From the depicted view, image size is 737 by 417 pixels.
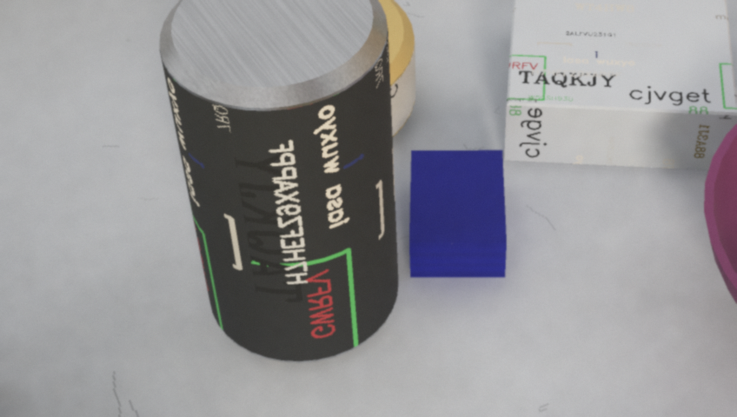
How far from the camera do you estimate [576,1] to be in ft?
1.759

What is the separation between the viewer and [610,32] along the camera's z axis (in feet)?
1.712

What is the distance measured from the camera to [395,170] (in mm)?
517

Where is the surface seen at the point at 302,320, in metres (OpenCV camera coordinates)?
(-0.021, 0.036, 0.434)

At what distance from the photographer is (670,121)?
1.619ft

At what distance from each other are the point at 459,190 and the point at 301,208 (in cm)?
10.0

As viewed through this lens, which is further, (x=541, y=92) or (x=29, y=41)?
(x=29, y=41)

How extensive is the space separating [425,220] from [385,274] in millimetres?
36

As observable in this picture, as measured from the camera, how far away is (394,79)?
506 mm

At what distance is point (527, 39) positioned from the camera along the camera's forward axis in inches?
20.52

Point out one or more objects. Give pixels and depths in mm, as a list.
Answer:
- block (457, 215): 474 mm

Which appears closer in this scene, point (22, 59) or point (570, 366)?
point (570, 366)

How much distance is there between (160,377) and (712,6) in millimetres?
257

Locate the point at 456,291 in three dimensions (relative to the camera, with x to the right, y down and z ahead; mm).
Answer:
(31, 29, 474)

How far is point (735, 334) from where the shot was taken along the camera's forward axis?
1.495 ft

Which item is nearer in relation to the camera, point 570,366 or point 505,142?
point 570,366

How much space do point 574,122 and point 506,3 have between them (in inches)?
4.12

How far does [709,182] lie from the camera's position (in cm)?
43.8
